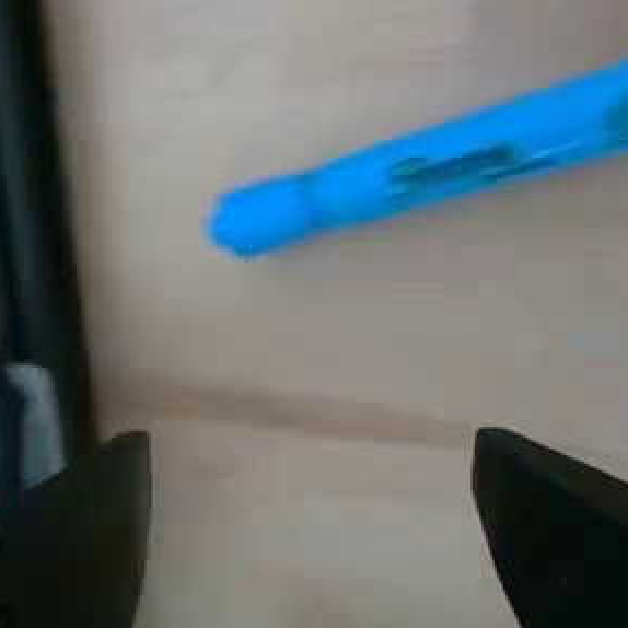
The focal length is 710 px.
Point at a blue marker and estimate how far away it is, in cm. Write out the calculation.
Pixel: (497, 132)
Edge pixels: (486, 107), (506, 180)
Span in the image = sqrt((506 - 486)^2 + (180 - 107)^2) = 76 px
Physical span: about 1.6 cm
Depth = focal length * physical span / span in the image = 710 * 1.6 / 76 = 14.9 cm
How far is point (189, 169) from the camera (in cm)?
19.7
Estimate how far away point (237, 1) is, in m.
0.177
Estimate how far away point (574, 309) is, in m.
0.167
